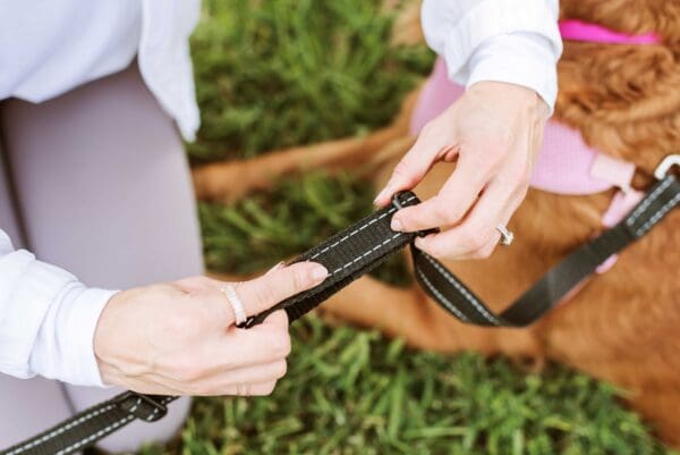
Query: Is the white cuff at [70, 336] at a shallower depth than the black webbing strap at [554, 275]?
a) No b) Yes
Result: b)
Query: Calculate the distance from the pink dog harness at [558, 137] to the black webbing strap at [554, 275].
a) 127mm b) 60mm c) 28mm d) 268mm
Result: a)
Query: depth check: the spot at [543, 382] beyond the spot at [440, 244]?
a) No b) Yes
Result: b)
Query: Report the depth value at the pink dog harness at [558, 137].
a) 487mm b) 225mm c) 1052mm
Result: c)
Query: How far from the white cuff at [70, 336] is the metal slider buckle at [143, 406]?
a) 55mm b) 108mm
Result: b)
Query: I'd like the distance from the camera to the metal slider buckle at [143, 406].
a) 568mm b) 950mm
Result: b)
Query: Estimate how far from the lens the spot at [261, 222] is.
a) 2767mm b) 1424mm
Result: b)
